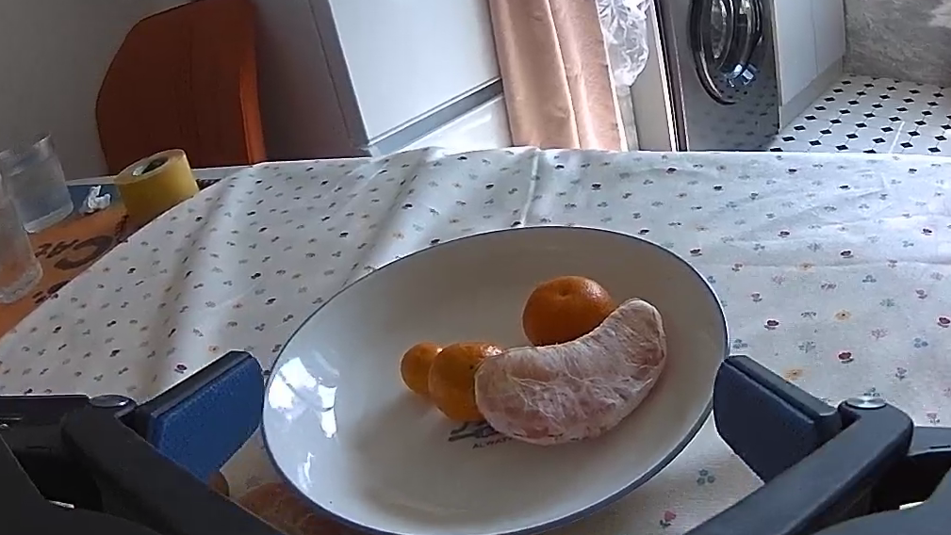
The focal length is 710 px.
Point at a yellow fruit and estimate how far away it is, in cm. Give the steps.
Pixel: (561, 309)
Edge pixels: (523, 329), (604, 288)
Apparent size = sqrt((604 - 523)^2 + (329 - 288)^2) = 91 px
Real size: about 4.2 cm
Depth = focal length * real size / apparent size = 710 * 4.2 / 91 = 32.8 cm
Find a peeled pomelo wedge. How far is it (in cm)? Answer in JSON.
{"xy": [571, 390], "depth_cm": 27.8}
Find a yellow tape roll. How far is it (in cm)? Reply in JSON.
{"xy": [158, 182], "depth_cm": 63.5}
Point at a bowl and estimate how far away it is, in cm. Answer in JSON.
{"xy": [352, 437], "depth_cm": 30.8}
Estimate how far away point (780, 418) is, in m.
0.104
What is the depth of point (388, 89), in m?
1.197
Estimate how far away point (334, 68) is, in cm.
114.4
